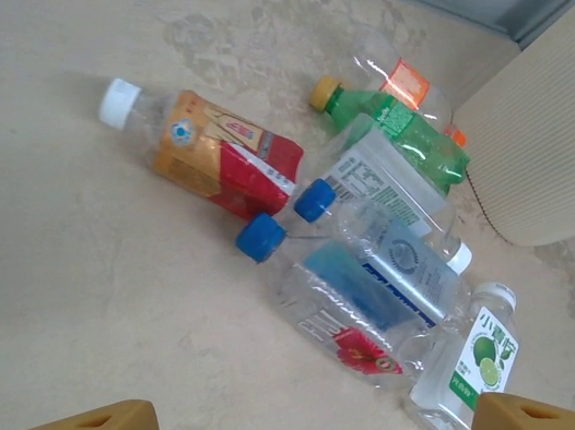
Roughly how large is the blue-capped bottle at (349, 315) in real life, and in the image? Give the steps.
Real span: about 16.0 cm
Edge pixels: (251, 220), (415, 379)
Span in pixels = sqrt((415 - 251)^2 + (379 - 220)^2) = 228 px
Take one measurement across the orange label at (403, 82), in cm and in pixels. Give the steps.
Real span: about 4.1 cm
Edge pixels: (391, 74), (426, 96)
Span in pixels = sqrt((426 - 391)^2 + (96 - 74)^2) = 41 px
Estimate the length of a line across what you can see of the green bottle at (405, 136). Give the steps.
Real span: about 16.1 cm
Edge pixels: (317, 84), (465, 172)
Span in pixels = sqrt((465 - 317)^2 + (172 - 84)^2) = 172 px
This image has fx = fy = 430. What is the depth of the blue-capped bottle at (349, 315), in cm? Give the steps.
Depth = focal length * real span / span in pixels = 430 * 16.0 / 228 = 30.2 cm
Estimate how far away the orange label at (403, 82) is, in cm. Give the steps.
Depth = focal length * real span / span in pixels = 430 * 4.1 / 41 = 43.0 cm
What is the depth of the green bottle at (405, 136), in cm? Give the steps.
Depth = focal length * real span / span in pixels = 430 * 16.1 / 172 = 40.3 cm
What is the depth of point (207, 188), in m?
0.283
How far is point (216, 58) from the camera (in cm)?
36.8
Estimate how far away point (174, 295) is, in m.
0.277
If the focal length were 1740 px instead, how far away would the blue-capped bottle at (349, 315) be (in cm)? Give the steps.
Depth = focal length * real span / span in pixels = 1740 * 16.0 / 228 = 122.1 cm
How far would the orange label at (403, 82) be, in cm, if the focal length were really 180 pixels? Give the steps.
Depth = focal length * real span / span in pixels = 180 * 4.1 / 41 = 18.0 cm
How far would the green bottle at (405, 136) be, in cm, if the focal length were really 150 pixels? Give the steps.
Depth = focal length * real span / span in pixels = 150 * 16.1 / 172 = 14.0 cm
